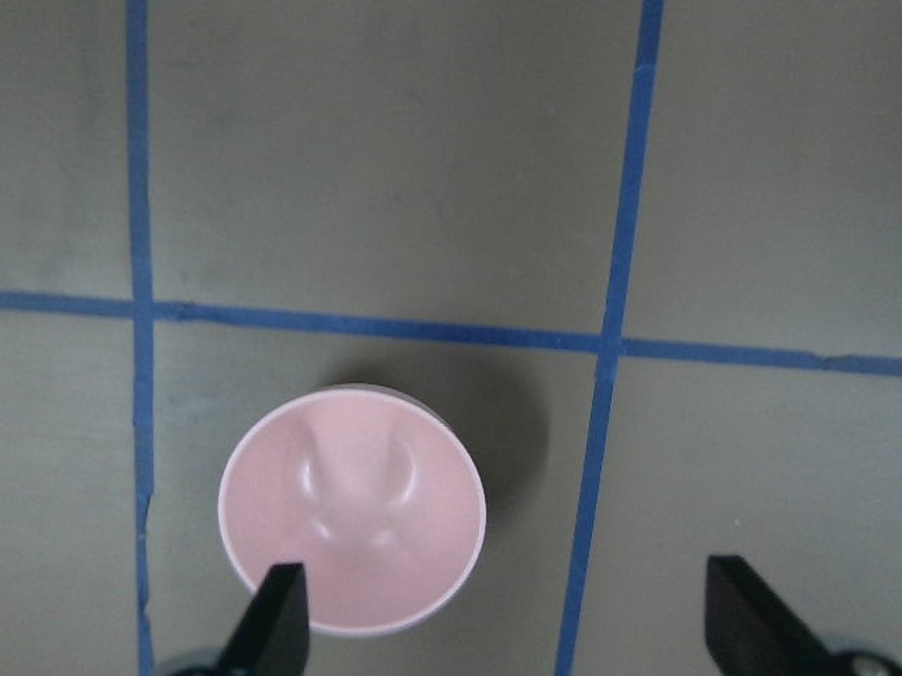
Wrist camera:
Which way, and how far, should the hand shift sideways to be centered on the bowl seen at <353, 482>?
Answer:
Left: 0.067 m
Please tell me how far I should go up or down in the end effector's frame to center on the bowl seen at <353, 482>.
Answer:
Down: 0.037 m
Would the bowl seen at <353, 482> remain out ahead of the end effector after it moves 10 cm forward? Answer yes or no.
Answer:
Yes
